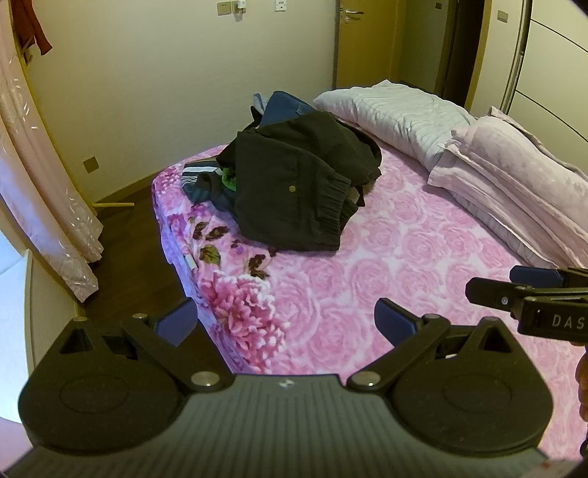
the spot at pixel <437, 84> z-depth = 247 cm
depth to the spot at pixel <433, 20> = 202 cm
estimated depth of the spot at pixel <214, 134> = 170 cm
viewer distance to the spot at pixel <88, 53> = 88 cm
